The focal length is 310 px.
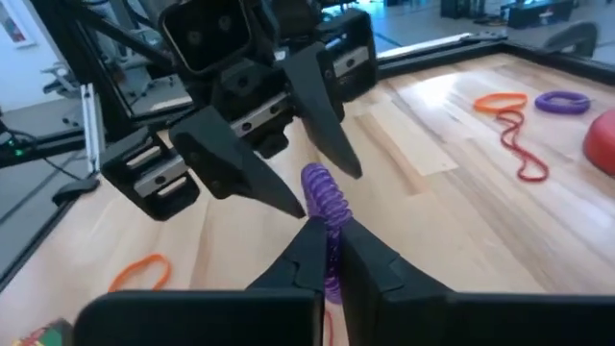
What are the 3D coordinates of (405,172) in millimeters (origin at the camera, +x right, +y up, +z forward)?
(106, 2, 331)

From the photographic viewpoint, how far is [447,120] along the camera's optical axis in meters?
0.407

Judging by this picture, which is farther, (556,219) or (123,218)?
(123,218)

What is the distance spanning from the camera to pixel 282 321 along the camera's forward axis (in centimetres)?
3.5

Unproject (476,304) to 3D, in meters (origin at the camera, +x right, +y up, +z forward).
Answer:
(0.019, -0.014, 0.034)

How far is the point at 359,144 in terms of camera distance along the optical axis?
39.9cm

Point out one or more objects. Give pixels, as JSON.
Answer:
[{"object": "purple band", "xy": [325, 207]}]

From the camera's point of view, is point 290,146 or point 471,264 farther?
point 290,146

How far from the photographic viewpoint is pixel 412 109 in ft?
1.487

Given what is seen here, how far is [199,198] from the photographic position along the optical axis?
0.366 meters

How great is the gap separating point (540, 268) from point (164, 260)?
30.3cm

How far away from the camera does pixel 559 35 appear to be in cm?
48.2

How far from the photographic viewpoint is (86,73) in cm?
51.2

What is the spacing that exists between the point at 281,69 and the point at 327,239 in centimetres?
13.4

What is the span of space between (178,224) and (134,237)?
0.047 metres

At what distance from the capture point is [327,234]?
0.090 meters

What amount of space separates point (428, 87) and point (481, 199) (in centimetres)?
28.4

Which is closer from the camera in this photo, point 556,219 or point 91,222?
point 556,219
